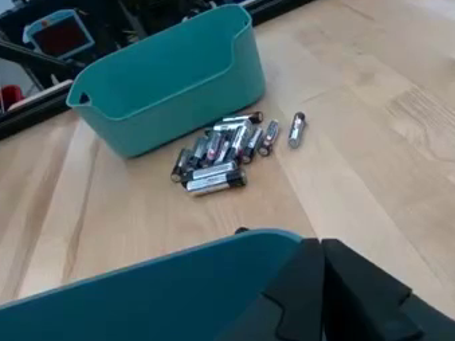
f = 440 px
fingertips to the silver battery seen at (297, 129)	0.28 meters
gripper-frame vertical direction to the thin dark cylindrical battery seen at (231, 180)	down
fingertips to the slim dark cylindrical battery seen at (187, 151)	0.33 meters
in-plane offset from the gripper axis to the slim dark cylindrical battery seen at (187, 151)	0.10 meters left, 0.07 meters down
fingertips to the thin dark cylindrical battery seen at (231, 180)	0.25 meters
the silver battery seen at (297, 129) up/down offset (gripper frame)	0.04 meters down
